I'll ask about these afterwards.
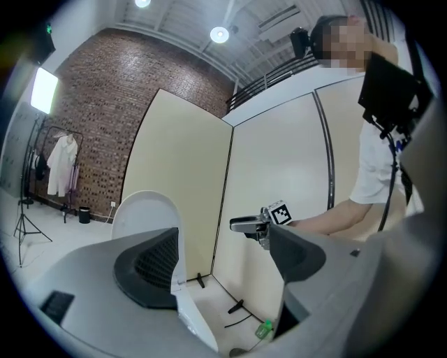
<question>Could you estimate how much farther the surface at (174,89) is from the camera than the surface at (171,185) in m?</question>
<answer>1.283 m</answer>
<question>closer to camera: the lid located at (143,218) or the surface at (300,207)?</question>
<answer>The lid located at (143,218)</answer>
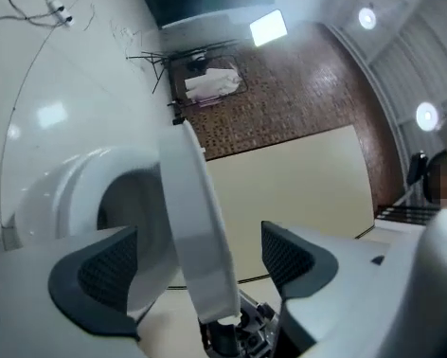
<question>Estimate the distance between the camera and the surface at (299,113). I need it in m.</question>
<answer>2.495 m</answer>
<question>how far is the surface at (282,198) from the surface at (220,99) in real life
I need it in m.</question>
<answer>2.274 m</answer>
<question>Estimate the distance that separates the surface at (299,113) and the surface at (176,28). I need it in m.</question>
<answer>3.520 m</answer>
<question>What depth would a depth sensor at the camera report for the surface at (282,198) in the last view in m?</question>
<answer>0.947 m</answer>
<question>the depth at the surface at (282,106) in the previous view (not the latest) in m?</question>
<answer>0.706 m</answer>
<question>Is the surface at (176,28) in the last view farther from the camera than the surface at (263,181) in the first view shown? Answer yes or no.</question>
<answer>Yes</answer>
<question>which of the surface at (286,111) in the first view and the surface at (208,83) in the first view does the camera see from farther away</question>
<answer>The surface at (208,83) in the first view</answer>
